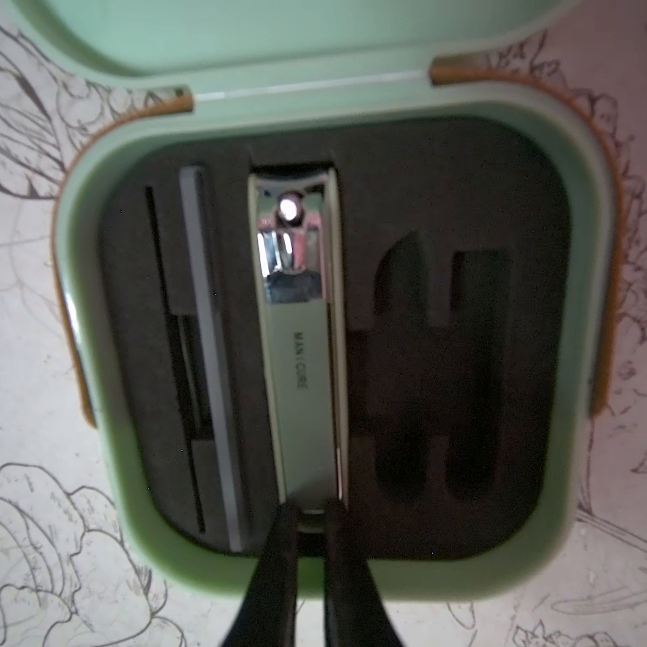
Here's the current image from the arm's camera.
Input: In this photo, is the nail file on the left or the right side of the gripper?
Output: Left.
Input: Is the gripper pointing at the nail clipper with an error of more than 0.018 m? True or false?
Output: True.
